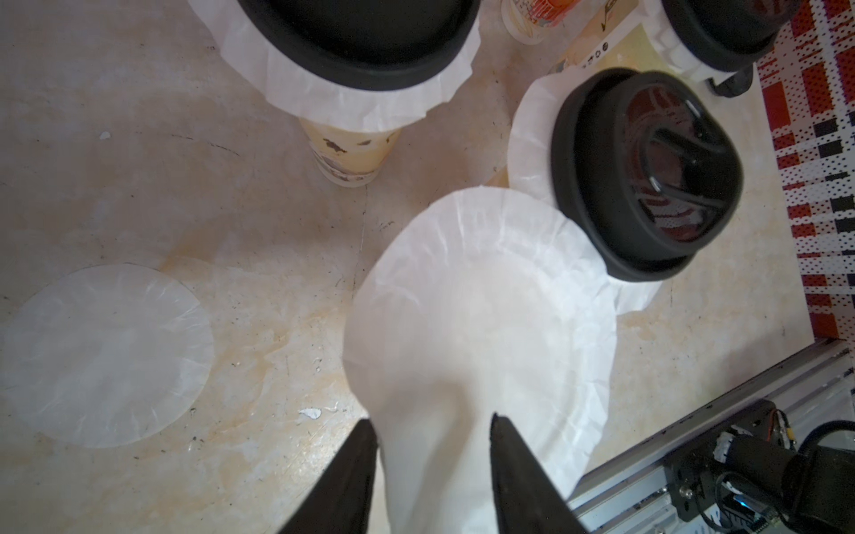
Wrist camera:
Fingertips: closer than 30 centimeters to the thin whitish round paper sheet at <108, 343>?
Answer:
Yes.
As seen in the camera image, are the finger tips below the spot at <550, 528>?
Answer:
No.
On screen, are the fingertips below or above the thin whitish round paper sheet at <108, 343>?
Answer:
Below.
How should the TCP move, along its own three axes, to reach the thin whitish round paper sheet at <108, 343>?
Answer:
22.9 centimeters to the left, then 5.5 centimeters down, then 10.4 centimeters forward.
